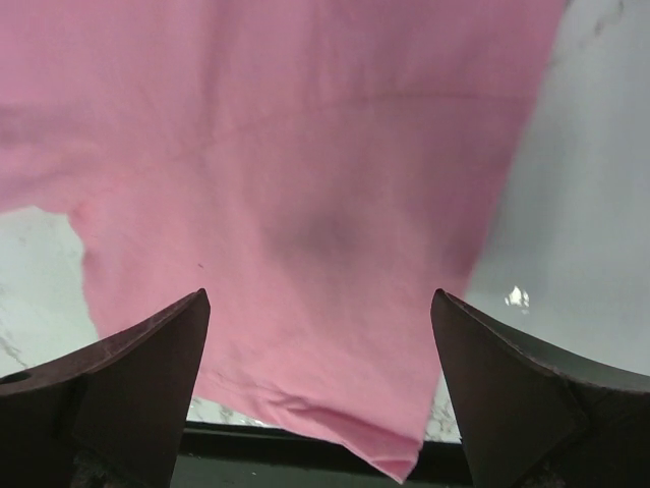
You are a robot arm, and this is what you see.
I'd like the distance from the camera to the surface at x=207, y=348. I'd say 8.5 inches.
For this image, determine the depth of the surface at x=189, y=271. Close to 7.8 inches.
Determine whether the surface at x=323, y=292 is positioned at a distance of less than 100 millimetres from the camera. no
